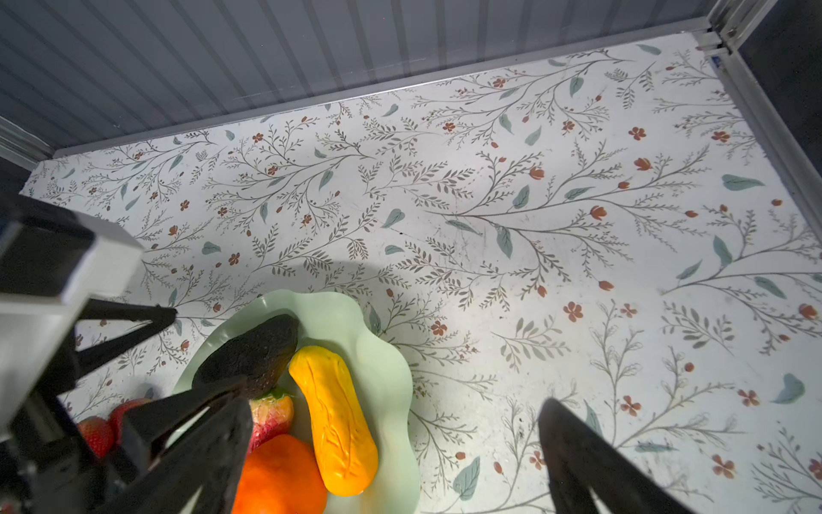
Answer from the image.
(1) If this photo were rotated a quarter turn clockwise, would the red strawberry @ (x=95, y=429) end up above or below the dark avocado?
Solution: above
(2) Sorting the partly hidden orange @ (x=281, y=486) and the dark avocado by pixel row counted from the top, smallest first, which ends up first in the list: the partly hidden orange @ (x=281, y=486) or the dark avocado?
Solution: the dark avocado
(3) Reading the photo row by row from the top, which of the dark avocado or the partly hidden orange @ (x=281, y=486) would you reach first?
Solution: the dark avocado
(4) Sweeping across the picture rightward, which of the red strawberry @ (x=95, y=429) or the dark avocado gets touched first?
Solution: the red strawberry
